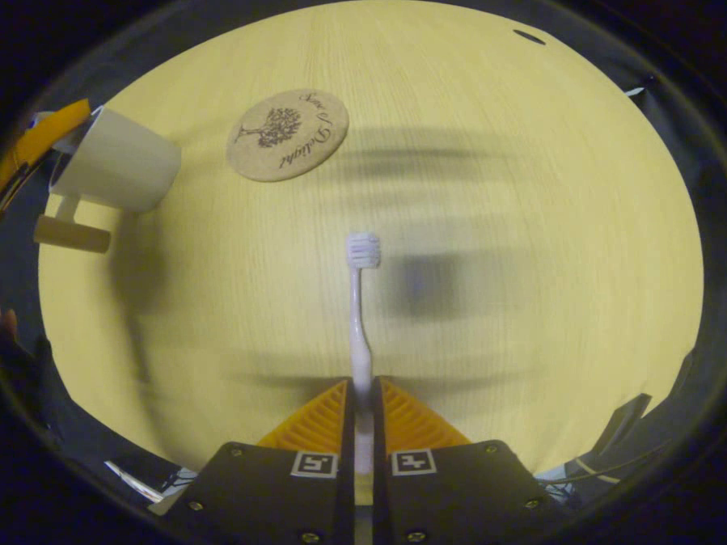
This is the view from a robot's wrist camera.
- the white toothbrush at pixel x=361, y=359 z-depth (centimetres): 14.3
- the cork coaster at pixel x=288, y=134 depth from viewpoint (centimetres): 15.9
- depth order the spot at x=154, y=221 vs the spot at x=485, y=306 - farther: spot at x=154, y=221
